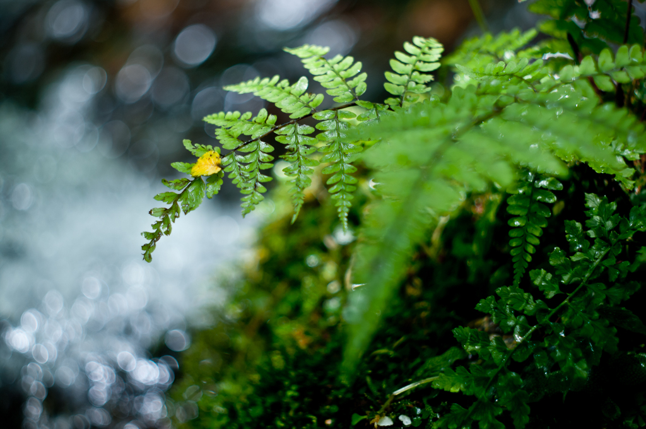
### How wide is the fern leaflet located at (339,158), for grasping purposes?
1.5 centimetres

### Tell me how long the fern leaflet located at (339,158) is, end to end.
4.3 centimetres

